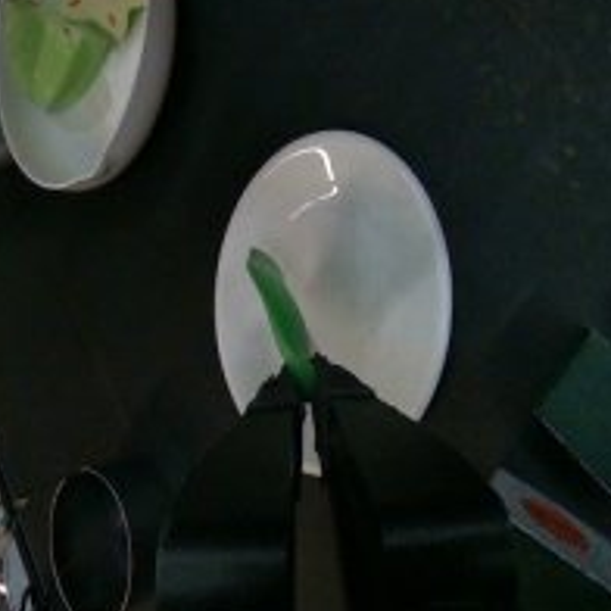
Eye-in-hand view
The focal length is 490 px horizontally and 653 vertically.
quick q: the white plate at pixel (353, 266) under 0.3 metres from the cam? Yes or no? yes
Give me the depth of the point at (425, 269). 0.168 metres
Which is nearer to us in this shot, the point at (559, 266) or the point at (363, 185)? the point at (559, 266)
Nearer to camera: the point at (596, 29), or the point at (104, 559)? the point at (596, 29)
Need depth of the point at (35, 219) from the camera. 0.281 metres
